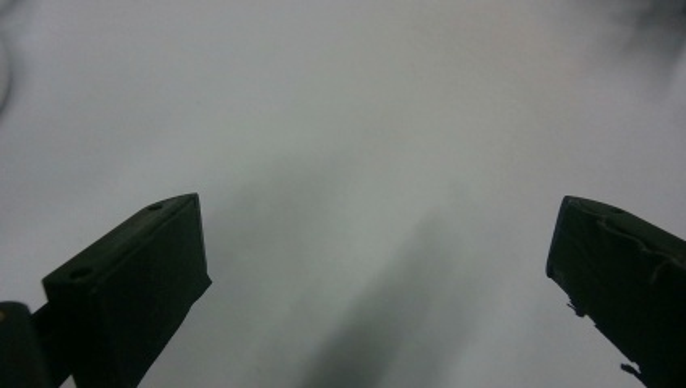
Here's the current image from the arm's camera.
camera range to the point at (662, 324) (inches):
2.4
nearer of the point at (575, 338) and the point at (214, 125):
point at (575, 338)
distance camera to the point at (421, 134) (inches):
7.7
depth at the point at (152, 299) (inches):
2.7
